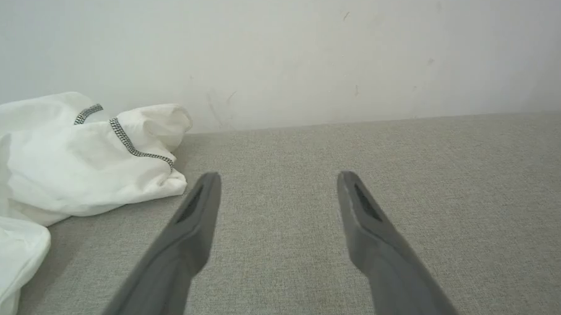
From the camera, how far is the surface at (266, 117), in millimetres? 573
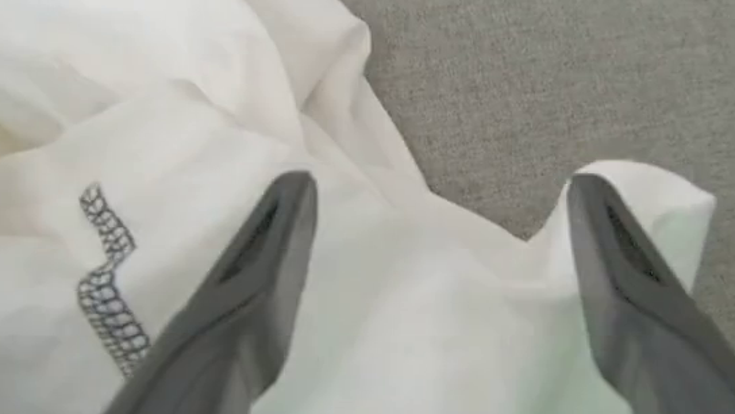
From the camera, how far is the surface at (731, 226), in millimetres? 175
